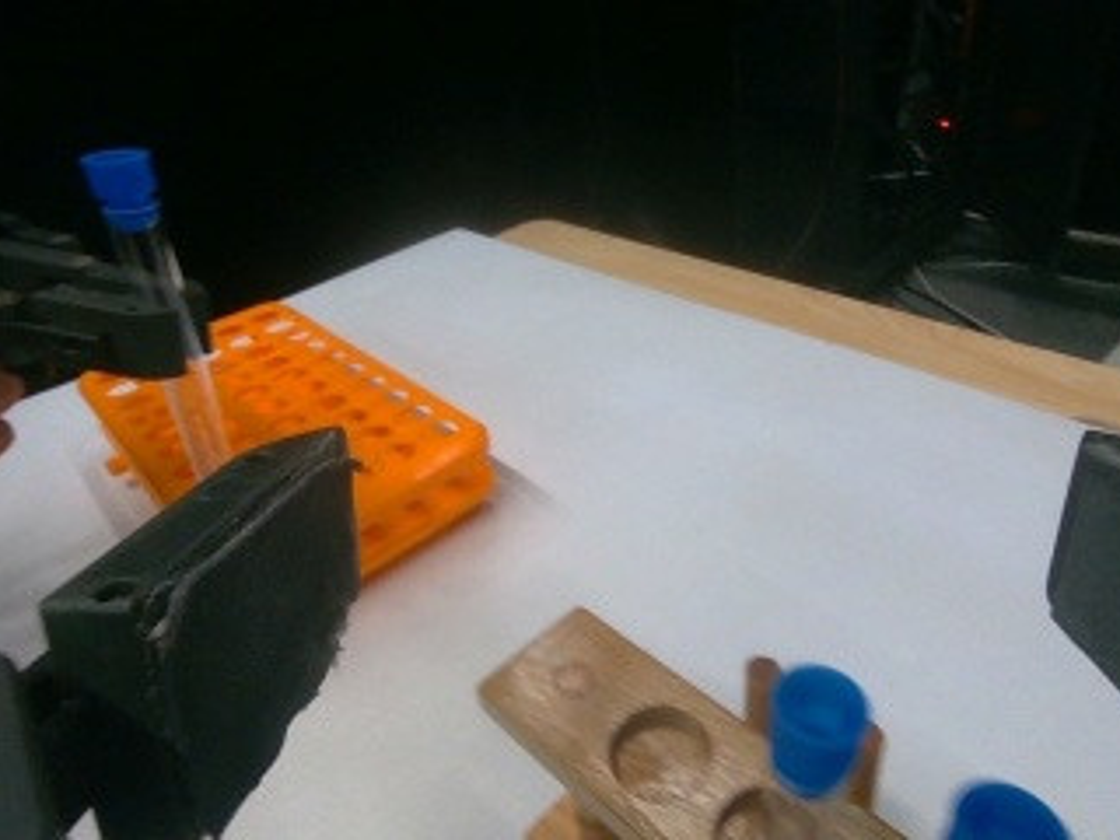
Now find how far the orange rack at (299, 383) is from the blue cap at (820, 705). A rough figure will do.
35cm
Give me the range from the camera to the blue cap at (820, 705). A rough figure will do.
13cm
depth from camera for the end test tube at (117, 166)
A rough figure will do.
21cm
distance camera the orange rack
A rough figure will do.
40cm
